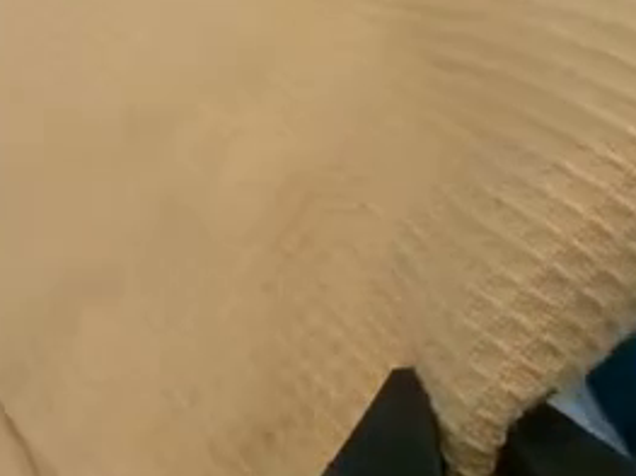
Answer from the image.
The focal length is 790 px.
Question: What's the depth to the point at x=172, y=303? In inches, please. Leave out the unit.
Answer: 6.1

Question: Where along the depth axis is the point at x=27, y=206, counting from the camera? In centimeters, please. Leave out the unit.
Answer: 17.7

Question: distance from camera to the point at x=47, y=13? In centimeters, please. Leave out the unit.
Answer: 19.3

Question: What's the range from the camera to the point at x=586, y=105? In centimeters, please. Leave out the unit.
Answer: 10.0

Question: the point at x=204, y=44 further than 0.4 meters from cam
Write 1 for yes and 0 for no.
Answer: 0

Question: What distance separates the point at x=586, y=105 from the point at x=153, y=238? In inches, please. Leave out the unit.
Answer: 3.7

